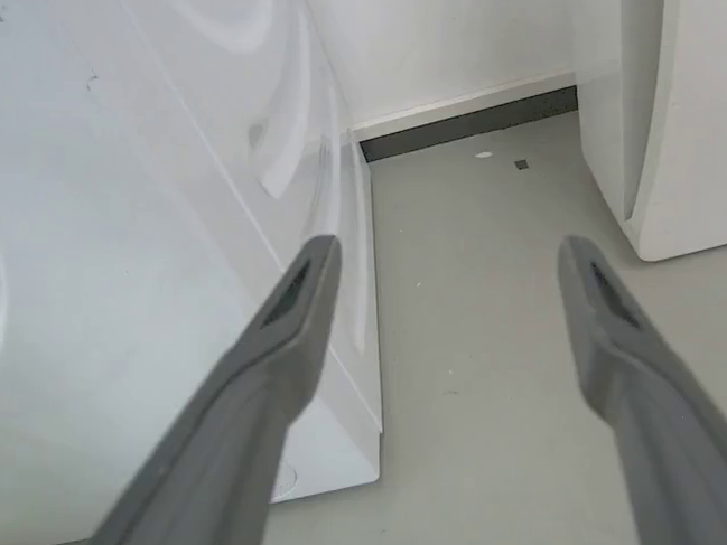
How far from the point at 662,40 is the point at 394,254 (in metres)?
0.418

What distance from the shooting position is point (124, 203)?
26.4 centimetres

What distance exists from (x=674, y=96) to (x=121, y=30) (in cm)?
38.2

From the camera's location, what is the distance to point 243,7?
426mm

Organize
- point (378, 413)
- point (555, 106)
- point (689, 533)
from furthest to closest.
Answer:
point (555, 106), point (378, 413), point (689, 533)

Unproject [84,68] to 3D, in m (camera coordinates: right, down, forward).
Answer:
(-0.107, -0.079, 0.219)

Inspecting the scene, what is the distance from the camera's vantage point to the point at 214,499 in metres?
0.067

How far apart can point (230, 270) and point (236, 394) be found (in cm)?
22.9

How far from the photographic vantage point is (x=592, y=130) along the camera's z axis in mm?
587

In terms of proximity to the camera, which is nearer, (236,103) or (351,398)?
(236,103)

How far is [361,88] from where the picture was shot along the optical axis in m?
0.780

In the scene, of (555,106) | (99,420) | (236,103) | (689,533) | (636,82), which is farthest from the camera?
(555,106)

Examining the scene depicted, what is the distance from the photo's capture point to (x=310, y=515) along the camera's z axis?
0.525 meters

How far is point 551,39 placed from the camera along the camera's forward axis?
2.318 ft

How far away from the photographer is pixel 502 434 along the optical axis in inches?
20.01

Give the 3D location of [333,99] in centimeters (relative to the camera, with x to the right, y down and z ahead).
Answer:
(-3.8, -22.6, 71.1)

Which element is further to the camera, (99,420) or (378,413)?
(378,413)

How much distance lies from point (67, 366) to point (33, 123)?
0.169 m

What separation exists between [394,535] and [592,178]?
1.575 ft

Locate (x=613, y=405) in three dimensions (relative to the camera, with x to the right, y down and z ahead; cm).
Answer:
(3.9, 2.1, 8.4)

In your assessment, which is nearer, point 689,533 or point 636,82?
point 689,533

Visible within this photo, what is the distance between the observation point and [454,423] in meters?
0.533

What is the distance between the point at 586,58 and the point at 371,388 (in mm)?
395
